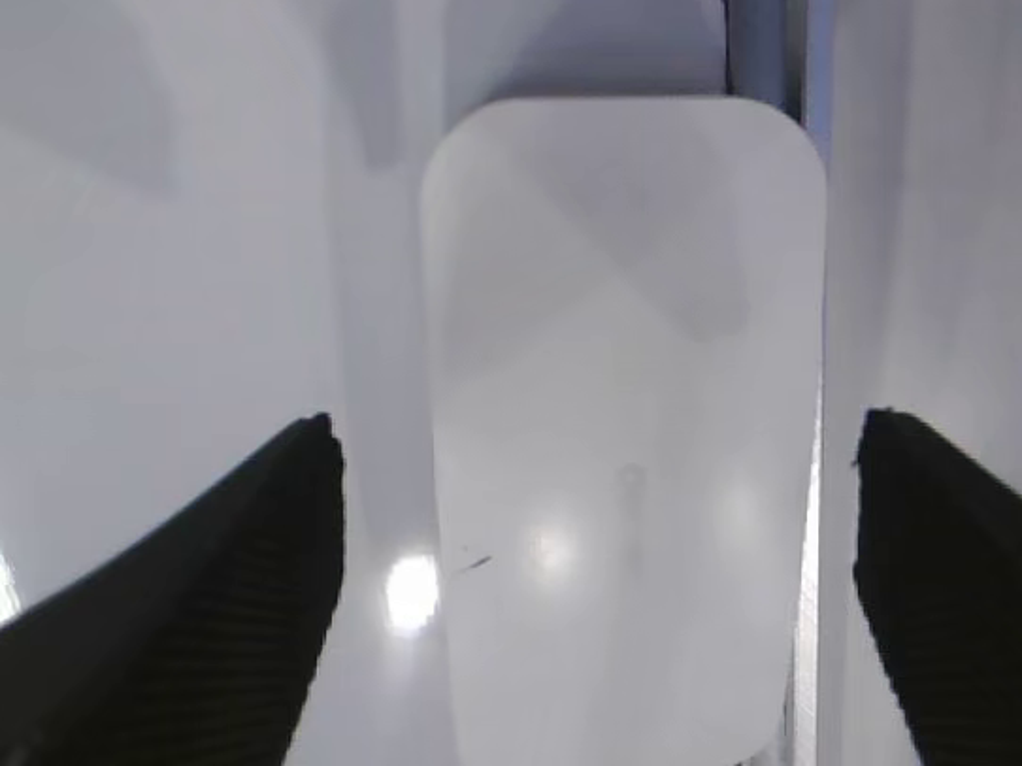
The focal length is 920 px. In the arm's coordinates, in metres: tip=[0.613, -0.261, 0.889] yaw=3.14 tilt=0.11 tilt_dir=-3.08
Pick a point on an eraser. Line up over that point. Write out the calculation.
Eraser: at (623, 425)
Going straight down, the gripper lands at: (577, 373)
Offset right in the image ≈ 0.007 m
Offset up in the image ≈ -0.010 m
Image right, in the arm's axes = (cos(yaw), sin(yaw)) = (cos(3.14), sin(3.14)) = (-1.000, 0.002)
Image up, in the arm's axes = (-sin(yaw), cos(yaw)) = (-0.002, -1.000)
Move = offset right × image right + offset up × image up = 0.007 × (-1.000, 0.002) + (-0.010) × (-0.002, -1.000) = (-0.007, 0.010) m
Target = tip + move = (0.613, -0.261) + (-0.007, 0.010) = (0.606, -0.251) m
Distance to move = √((-0.007)² + 0.010²) = 0.012 m
Already lined up (within 0.02 m)? 0.012 < 0.02, so yes
